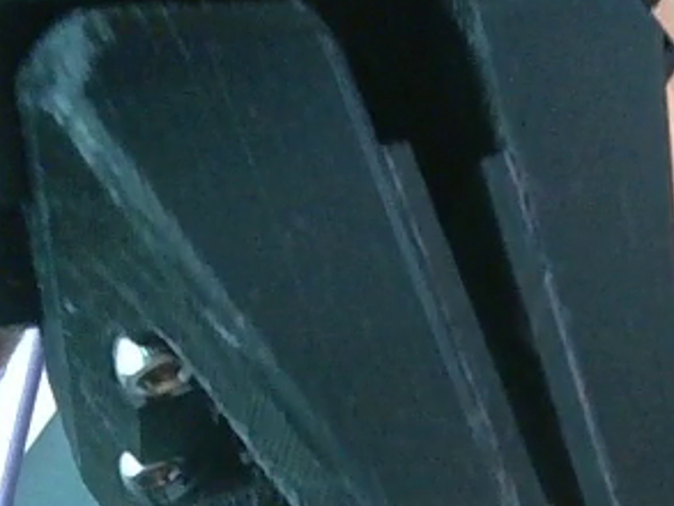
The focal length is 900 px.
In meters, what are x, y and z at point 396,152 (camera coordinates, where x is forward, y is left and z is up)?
(0.065, -0.004, 0.007)

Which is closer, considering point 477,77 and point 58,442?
point 477,77

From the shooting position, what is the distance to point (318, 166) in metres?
0.063

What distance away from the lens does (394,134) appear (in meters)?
0.083

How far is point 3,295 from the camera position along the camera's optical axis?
9.4 cm

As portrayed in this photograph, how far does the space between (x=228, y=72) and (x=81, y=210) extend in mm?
14

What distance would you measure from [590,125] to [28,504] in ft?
1.821

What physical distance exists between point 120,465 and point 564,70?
56 mm

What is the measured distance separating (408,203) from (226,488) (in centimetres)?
4.2

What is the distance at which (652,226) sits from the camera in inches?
2.79

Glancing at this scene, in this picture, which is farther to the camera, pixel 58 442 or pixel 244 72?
pixel 58 442

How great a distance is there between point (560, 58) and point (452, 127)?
10 millimetres

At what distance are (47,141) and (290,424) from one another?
0.024m

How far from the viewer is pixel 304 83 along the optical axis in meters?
0.064

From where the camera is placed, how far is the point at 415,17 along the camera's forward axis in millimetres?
76

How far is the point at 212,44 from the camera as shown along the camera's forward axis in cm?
6.3

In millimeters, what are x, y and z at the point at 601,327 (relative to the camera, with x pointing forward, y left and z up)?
(66, -20, -6)

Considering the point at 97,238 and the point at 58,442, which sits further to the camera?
the point at 58,442

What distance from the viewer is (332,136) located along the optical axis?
6.3 cm

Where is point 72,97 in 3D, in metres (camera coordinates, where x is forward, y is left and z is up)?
(0.059, 0.016, 0.009)

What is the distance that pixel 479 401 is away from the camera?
0.061 metres
